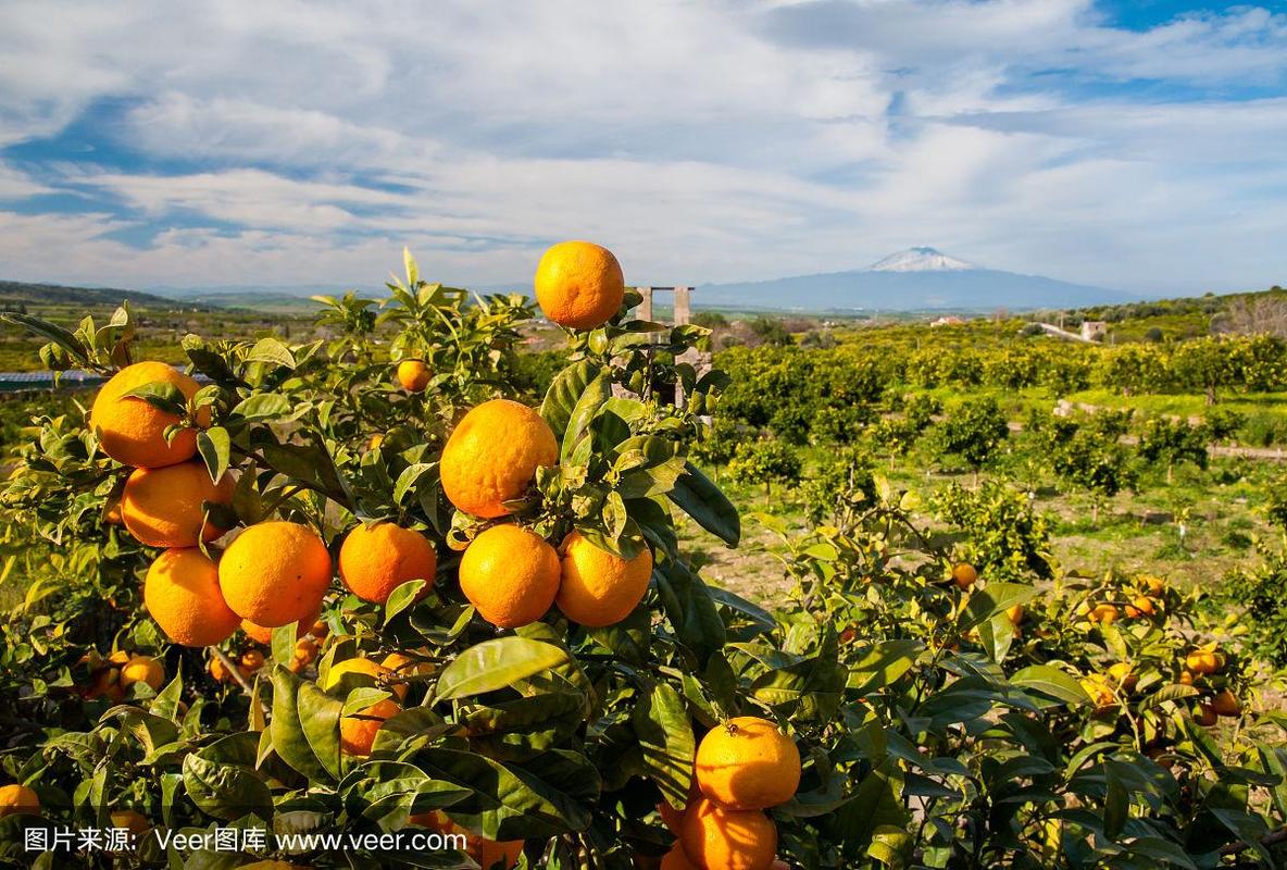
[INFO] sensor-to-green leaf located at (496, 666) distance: 22.5in.
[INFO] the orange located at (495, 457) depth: 23.2in.
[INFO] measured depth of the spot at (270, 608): 23.6in.
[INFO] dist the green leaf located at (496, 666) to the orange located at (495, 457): 5.3in.
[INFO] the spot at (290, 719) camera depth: 23.0in.
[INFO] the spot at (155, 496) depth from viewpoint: 24.1in.
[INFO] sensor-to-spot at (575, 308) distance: 25.5in.
